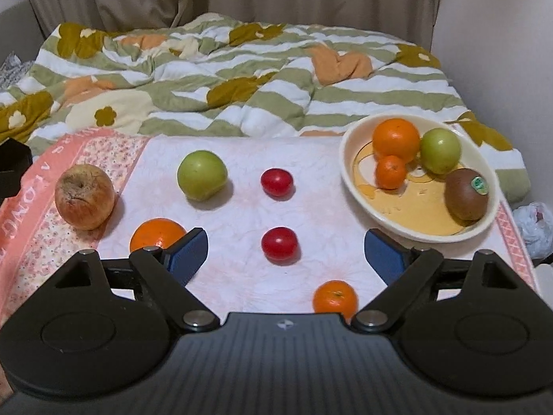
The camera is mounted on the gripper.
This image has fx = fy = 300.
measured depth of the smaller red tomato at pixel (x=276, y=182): 31.1 cm
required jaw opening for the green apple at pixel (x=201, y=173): 5.1 cm
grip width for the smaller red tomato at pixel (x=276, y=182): 3.4 cm
